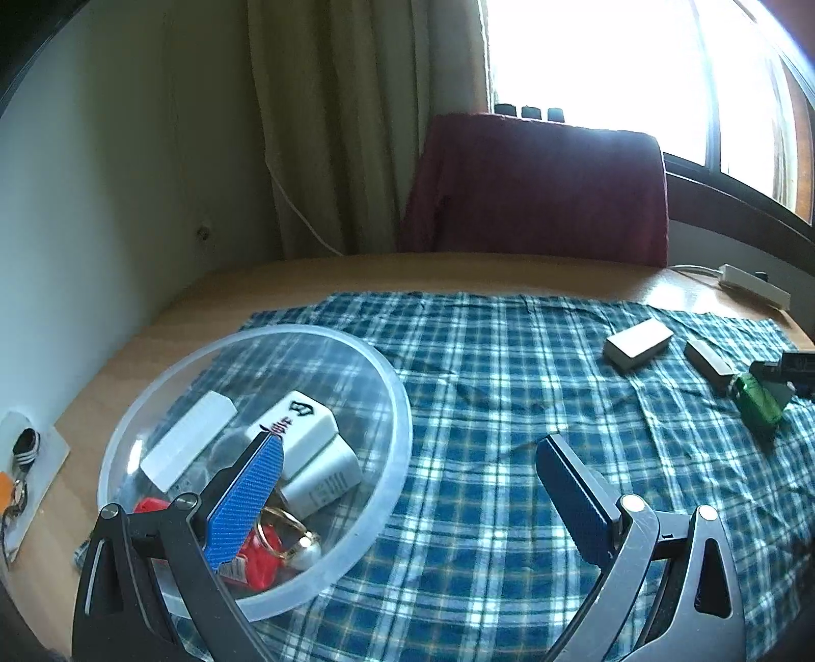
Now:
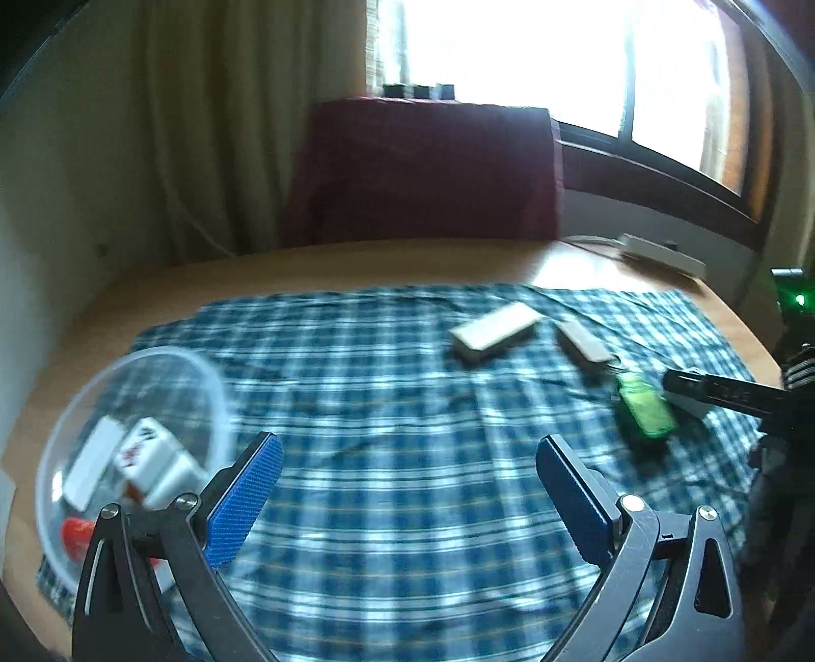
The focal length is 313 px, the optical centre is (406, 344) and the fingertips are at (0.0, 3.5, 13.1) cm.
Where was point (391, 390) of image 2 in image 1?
[558, 389]
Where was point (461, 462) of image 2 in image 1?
[631, 459]
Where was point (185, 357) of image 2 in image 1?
[328, 338]
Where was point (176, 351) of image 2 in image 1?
[320, 331]
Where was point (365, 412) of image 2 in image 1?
[537, 409]
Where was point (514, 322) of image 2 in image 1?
[657, 336]
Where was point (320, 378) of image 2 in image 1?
[484, 373]
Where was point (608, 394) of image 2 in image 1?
[731, 406]
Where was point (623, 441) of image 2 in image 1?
[746, 448]
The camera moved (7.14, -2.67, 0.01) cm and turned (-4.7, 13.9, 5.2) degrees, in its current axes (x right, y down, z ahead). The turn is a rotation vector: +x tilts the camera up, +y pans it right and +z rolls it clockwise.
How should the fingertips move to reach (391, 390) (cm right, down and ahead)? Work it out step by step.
Same point in image 1: (558, 389)
Lens distortion: too large to triangulate
Depth by eye ≈ 23.3 cm
Right of the camera = (x − centre x) × depth / focal length = (391 − 406) × 23.3 / 313 = -1.1 cm
Down from the camera = (y − centre y) × depth / focal length = (390 − 344) × 23.3 / 313 = 3.4 cm
Offset = (right, down, depth) − fingertips = (-1.1, 3.4, 23.3) − (0.0, 3.5, 13.1) = (-1.1, -0.1, 10.2) cm
Between the fingers? no
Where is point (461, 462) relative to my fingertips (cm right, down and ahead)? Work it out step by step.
Same point in image 1: (631, 459)
Lens distortion: too large to triangulate
Depth by eye ≈ 18.4 cm
Right of the camera ≈ 3.4 cm
Down from the camera ≈ 7.4 cm
Offset = (right, down, depth) − fingertips = (3.4, 7.4, 18.4) − (0.0, 3.5, 13.1) = (3.4, 3.9, 5.3) cm
Between the fingers? no
